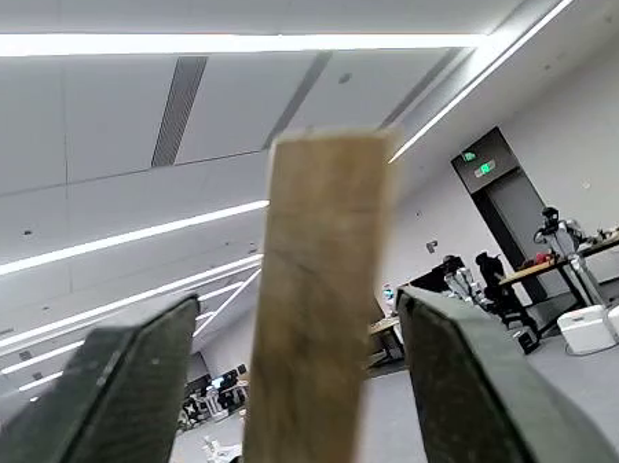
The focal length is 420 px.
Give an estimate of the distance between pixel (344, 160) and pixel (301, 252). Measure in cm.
2.5

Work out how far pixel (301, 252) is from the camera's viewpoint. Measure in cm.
10.3

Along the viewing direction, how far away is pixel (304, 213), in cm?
10.4

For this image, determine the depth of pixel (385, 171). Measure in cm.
9.8

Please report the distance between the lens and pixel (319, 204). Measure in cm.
10.3

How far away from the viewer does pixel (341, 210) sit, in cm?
10.0

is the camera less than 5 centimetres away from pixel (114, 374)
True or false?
False

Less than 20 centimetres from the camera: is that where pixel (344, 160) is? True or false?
True

